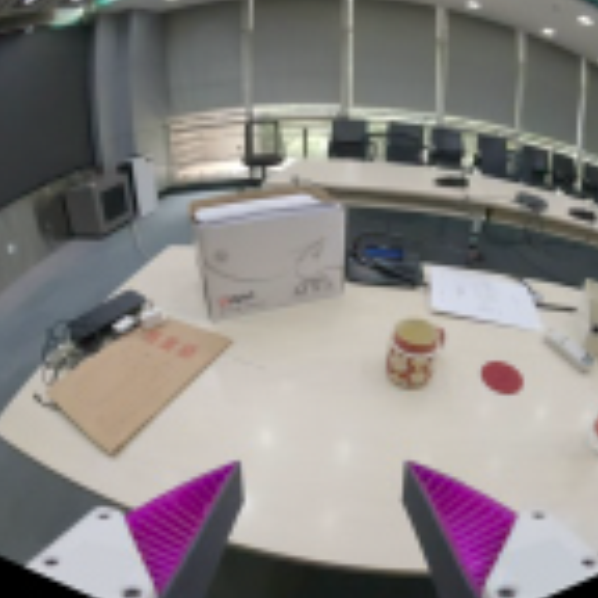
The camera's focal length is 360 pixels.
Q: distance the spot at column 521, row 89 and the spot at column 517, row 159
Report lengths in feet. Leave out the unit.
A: 4.1
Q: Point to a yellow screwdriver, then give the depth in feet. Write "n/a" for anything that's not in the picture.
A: n/a
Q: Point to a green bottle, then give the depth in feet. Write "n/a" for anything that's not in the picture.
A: n/a
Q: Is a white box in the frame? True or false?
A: true
